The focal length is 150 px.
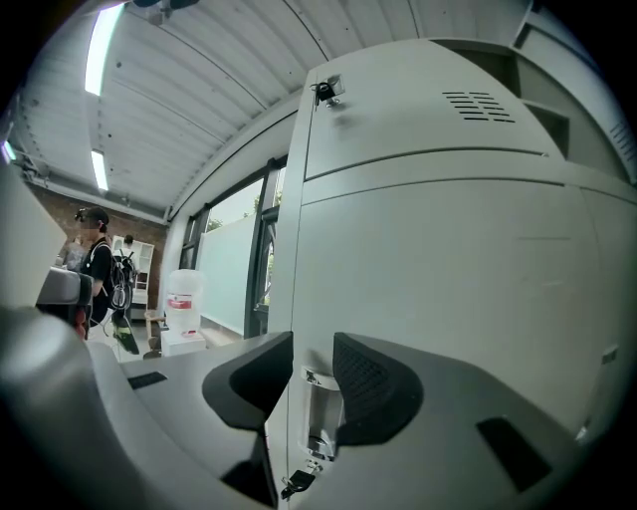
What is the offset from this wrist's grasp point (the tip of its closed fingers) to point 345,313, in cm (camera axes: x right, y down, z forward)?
(3.1, -0.9, 0.5)

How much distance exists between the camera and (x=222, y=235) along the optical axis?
73.02 inches

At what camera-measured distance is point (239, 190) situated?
75.37 inches

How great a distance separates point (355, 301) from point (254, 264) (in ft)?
4.285

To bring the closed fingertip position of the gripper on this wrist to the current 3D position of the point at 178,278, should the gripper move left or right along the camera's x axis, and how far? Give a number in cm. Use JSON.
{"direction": "left", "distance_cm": 97.3}

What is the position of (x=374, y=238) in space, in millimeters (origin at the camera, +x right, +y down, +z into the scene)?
(45, -14, 108)

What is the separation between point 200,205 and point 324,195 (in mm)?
3353

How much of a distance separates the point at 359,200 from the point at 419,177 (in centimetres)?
5.1

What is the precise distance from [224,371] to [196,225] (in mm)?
3534

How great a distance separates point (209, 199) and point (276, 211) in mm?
1931

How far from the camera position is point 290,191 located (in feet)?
0.521

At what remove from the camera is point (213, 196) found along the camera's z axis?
2190 mm

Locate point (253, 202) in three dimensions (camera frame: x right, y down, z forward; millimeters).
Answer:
(-733, -642, 1658)

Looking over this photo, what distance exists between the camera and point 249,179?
1.749 meters

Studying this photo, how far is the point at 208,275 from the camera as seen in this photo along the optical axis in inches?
74.75

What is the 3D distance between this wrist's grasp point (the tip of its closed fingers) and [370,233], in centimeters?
8.6

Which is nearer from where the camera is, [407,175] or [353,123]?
[407,175]

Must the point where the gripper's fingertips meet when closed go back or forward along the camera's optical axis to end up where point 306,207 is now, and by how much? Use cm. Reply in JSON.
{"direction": "forward", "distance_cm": 3.7}

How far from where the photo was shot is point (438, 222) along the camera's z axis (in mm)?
87

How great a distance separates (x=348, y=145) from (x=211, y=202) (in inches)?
119.44

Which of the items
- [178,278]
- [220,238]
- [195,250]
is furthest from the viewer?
[195,250]

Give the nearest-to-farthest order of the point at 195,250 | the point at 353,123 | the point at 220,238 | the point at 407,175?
the point at 407,175
the point at 353,123
the point at 220,238
the point at 195,250

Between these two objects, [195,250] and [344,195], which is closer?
[344,195]

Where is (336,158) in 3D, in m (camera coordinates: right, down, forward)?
(0.022, -0.100, 0.137)

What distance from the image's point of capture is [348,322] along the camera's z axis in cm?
10.9

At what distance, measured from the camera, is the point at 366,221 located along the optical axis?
113 mm

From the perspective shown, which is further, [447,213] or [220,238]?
[220,238]
